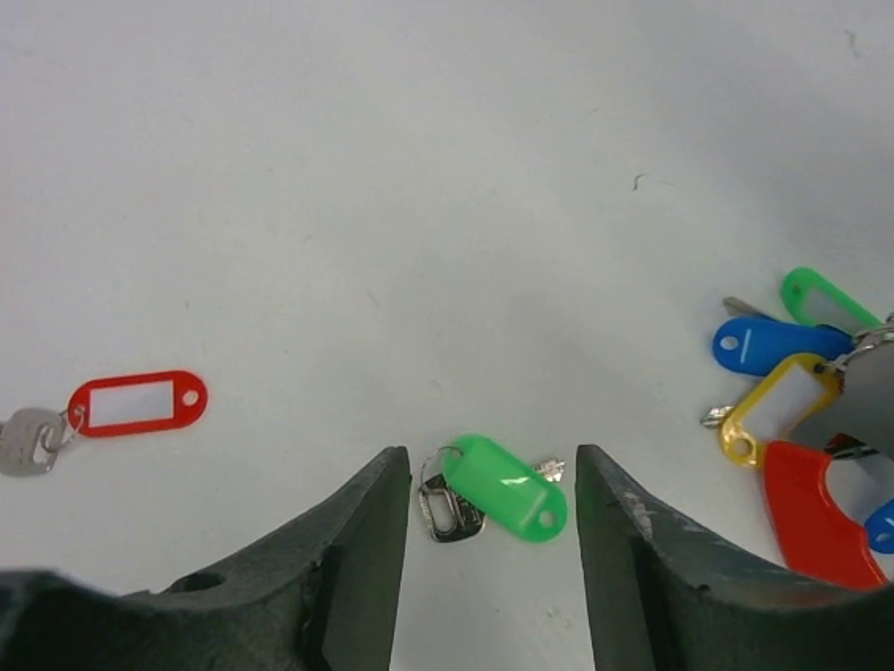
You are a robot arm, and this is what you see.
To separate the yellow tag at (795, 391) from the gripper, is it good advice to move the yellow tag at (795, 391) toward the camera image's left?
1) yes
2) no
2)
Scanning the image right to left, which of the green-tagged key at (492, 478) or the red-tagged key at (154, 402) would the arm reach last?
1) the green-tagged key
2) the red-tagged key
2)
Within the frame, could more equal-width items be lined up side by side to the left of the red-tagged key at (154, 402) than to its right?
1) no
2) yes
1)
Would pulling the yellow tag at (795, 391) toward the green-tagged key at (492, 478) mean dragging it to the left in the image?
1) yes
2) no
1)
